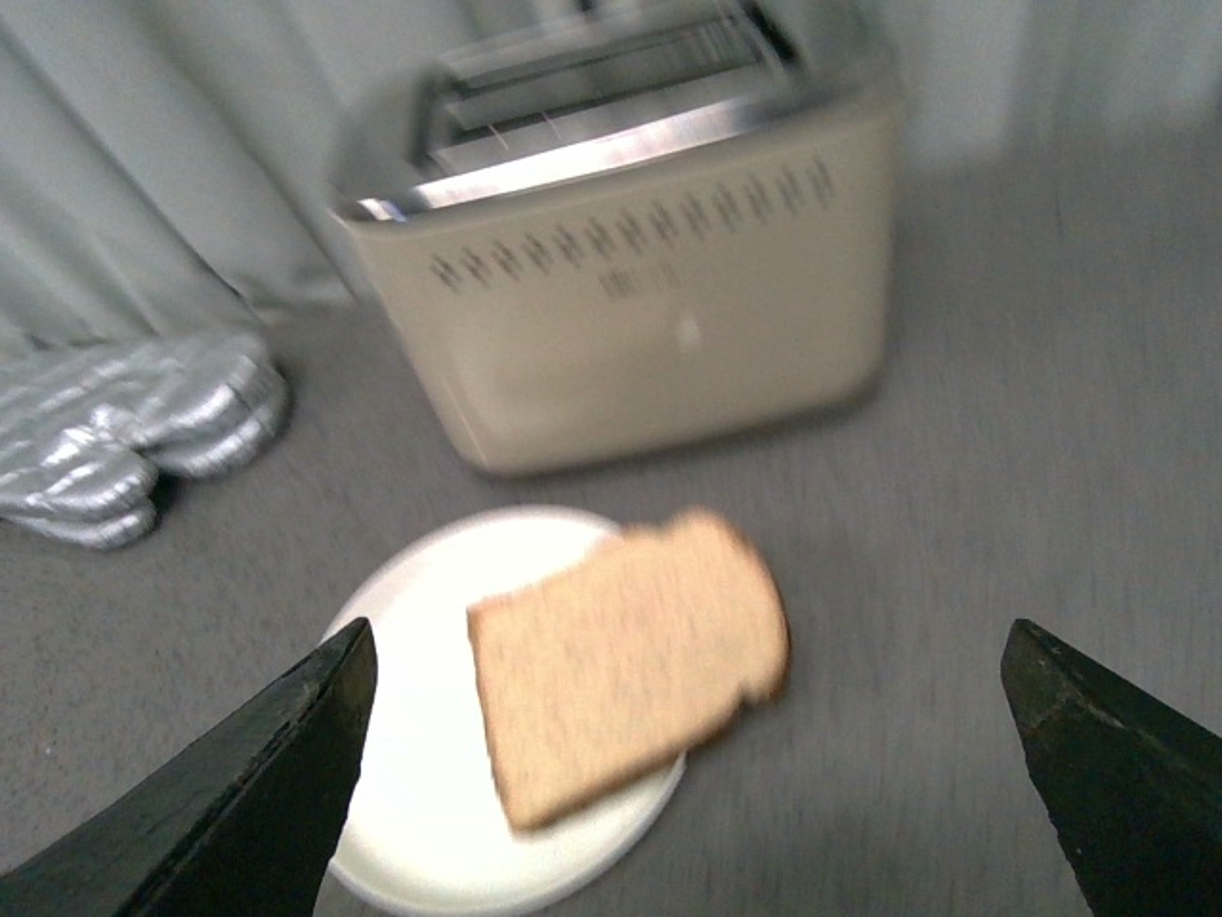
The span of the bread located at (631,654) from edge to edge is 13.4 centimetres.
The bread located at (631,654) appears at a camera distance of 31.9 centimetres.
